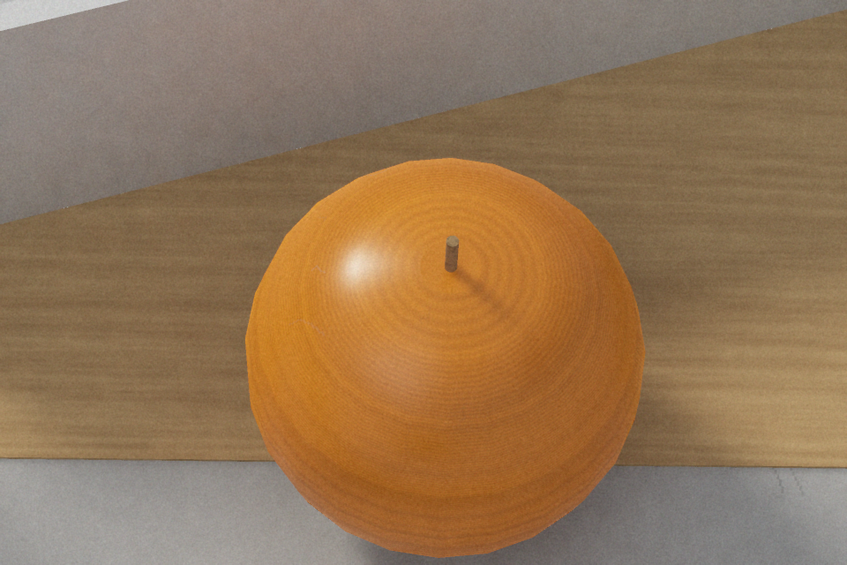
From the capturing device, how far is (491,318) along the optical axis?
46.3cm

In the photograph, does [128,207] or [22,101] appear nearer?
[22,101]

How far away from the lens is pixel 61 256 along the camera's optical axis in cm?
55.5

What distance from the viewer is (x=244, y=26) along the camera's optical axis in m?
0.520

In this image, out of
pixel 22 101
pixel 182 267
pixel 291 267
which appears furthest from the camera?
pixel 182 267

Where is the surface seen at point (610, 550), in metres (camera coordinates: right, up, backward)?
(0.042, -0.059, -0.523)

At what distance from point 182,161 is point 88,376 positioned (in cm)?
5.7

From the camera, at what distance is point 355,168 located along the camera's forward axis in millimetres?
569

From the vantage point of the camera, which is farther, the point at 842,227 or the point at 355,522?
the point at 842,227

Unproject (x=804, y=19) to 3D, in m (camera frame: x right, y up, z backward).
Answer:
(0.096, 0.066, -0.593)

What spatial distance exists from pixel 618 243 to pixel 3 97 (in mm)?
148

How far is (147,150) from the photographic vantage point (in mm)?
551

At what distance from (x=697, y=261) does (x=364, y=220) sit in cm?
11.2

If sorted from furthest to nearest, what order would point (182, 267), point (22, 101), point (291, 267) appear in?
point (182, 267), point (22, 101), point (291, 267)

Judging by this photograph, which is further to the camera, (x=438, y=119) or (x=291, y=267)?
(x=438, y=119)

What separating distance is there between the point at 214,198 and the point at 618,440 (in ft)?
0.428

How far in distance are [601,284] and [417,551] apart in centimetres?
6.8

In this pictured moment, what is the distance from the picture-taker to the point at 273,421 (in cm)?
48.1

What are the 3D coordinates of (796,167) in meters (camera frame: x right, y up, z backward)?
(0.090, 0.028, -0.572)

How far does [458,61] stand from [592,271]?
99mm

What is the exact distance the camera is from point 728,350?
0.547 m

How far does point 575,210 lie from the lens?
49.3 centimetres

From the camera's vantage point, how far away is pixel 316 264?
0.475m
